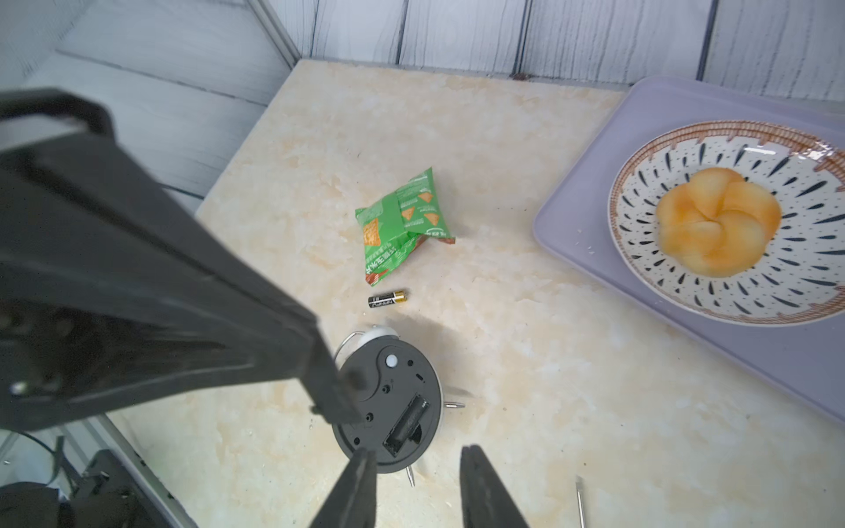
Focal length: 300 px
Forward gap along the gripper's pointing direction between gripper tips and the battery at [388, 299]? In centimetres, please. 26.2 centimetres
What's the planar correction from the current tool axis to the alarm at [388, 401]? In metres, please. Left: 0.031 metres; down: 0.139 metres
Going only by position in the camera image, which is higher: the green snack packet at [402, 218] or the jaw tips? The green snack packet at [402, 218]
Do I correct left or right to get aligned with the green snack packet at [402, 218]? Left
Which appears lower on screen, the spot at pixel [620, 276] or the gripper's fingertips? The gripper's fingertips
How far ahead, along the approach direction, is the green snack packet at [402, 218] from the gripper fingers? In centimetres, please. 27.8 centimetres
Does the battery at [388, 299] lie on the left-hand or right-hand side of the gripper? Left
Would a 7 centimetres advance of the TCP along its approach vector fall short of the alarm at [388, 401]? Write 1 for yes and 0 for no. 1
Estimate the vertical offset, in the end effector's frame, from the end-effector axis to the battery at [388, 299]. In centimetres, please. Down: 9.9 centimetres
